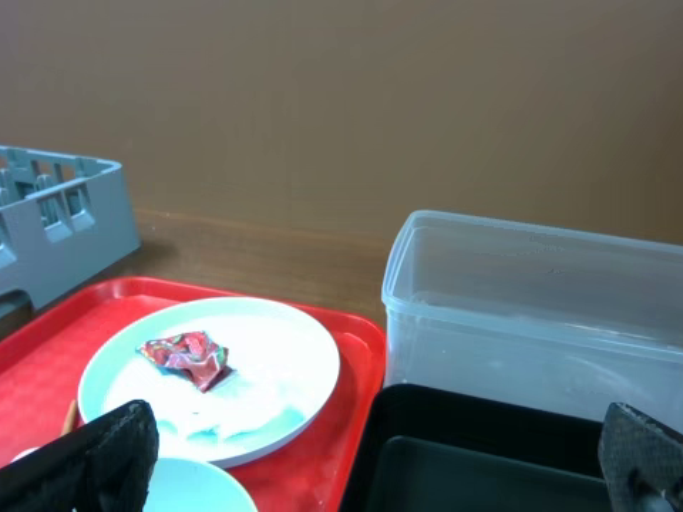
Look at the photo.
### left/right + up/down from the tool axis to the black tray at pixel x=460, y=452
56 mm to the right / 186 mm down

### How far across, left or right, is the plate at pixel x=266, y=400 from the jaws?
85 mm to the left

### Ignoring left-right and up-down, how far ahead of the fingers along the tool axis is the black tray?
162 mm

